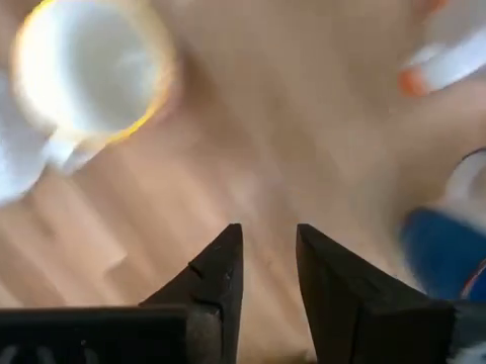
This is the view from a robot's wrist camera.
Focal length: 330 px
**Question:** Given the gripper's current pointing direction, how far ahead of the fingertips is the orange-lined mug located at (x=96, y=62)? Tell me briefly.
**Answer:** 115 millimetres along the approach axis.

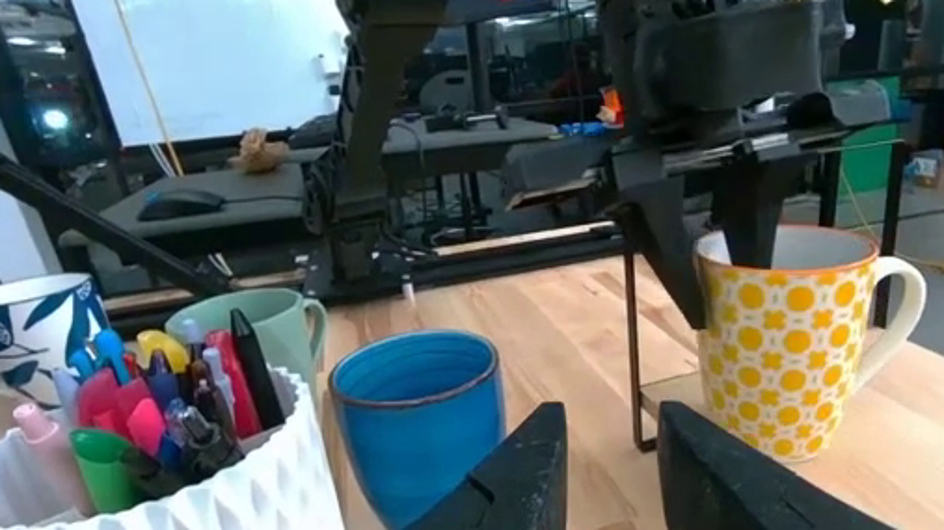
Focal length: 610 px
**Question:** Given the gripper's current pointing direction, how far ahead of the fingertips is the handle located at (x=907, y=309)? Tell me briefly.
**Answer:** 209 millimetres along the approach axis.

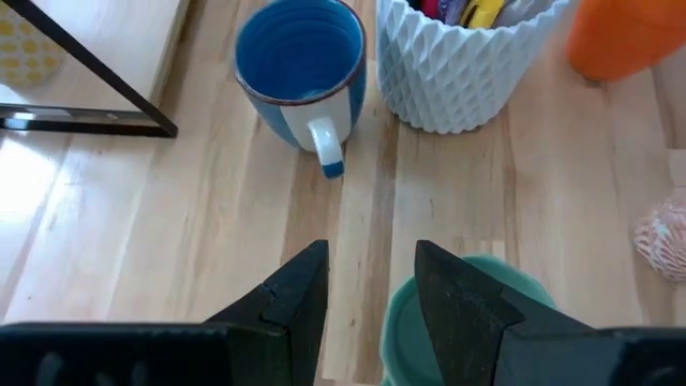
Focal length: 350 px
**Question:** Given the gripper's current pointing direction, how far ahead of the fingertips is the blue mug located at (x=301, y=42)? Tell me briefly.
**Answer:** 186 millimetres along the approach axis.

